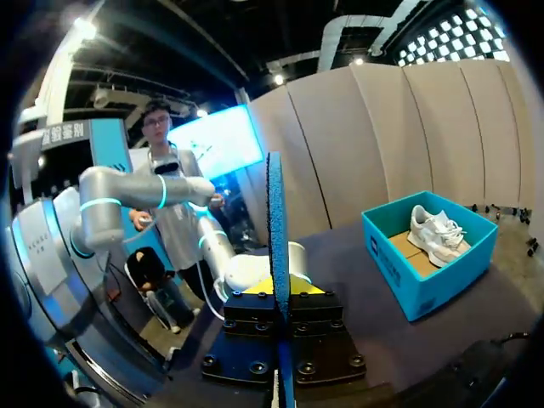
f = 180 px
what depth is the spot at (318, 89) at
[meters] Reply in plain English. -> Approximately 1.44 meters.
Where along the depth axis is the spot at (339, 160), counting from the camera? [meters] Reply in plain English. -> Around 1.63 meters.
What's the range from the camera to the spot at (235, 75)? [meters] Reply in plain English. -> That's 3.93 meters.
